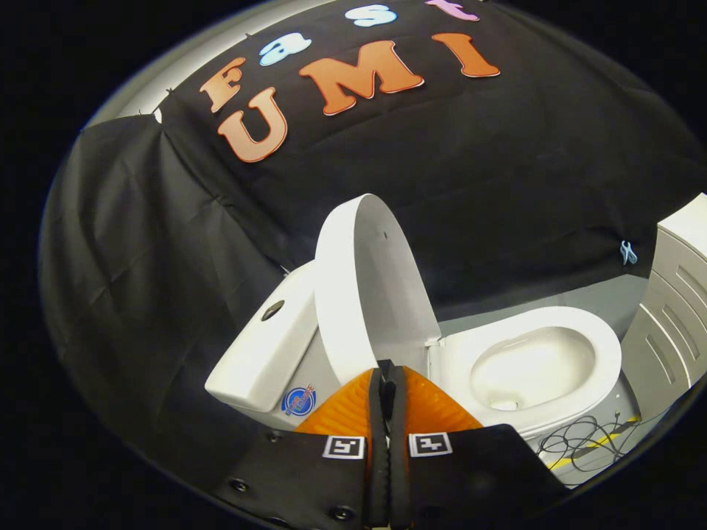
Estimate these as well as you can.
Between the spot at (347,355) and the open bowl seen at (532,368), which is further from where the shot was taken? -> the open bowl seen at (532,368)
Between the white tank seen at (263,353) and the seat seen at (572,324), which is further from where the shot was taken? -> the seat
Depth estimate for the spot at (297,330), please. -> approximately 28.8 centimeters
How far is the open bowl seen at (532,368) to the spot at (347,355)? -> approximately 58.4 centimeters
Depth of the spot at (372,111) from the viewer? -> approximately 69.0 centimeters
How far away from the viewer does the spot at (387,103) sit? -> approximately 66.2 centimeters
